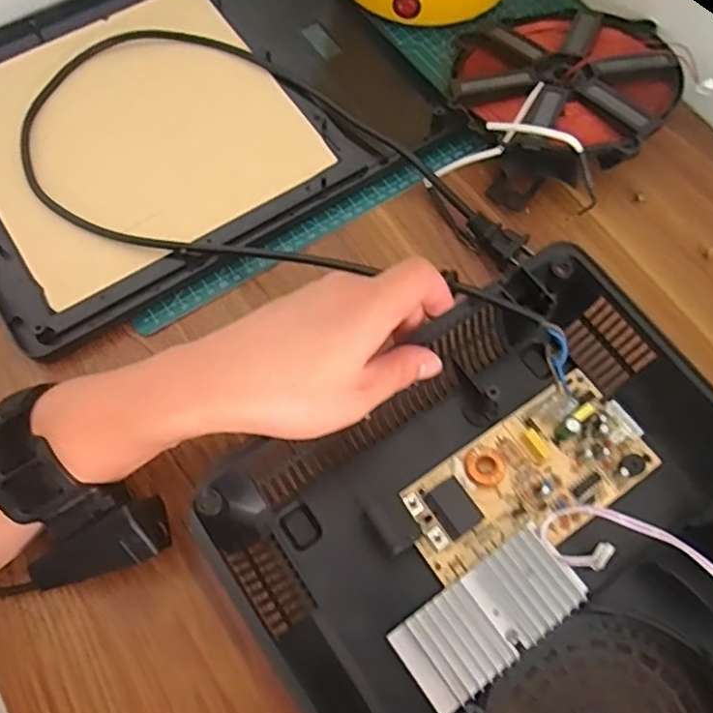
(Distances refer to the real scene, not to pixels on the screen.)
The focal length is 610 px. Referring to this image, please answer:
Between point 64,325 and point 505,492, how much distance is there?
0.29m

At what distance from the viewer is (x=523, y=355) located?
39.5cm

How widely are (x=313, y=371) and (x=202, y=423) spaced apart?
57mm

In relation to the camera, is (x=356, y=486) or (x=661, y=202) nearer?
(x=356, y=486)

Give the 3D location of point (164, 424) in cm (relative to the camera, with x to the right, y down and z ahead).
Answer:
(-8.8, 3.1, 27.7)

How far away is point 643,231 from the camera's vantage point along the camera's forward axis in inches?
17.54

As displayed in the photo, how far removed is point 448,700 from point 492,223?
0.29 meters

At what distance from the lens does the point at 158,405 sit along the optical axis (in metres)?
0.27

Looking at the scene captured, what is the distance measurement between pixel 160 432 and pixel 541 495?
0.21 m

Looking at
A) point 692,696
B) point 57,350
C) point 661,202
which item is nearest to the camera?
point 692,696

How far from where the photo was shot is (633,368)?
0.37 metres

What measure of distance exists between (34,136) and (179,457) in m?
0.27

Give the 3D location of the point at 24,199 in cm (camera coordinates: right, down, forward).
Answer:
(-23.2, -11.0, 42.3)

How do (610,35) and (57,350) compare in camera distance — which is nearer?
(57,350)

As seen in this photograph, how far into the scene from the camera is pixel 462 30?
507mm

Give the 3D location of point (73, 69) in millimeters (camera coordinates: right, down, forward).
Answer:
(-219, -222, 469)

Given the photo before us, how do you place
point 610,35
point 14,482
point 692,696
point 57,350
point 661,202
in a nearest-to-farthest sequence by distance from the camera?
point 14,482, point 692,696, point 57,350, point 661,202, point 610,35

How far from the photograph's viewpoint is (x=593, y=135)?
16.97 inches

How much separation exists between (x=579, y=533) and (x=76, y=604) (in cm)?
28.2

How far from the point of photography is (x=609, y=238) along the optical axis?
443 millimetres

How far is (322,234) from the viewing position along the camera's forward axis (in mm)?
432

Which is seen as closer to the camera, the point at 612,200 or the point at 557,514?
the point at 557,514

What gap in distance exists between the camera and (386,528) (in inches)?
12.70
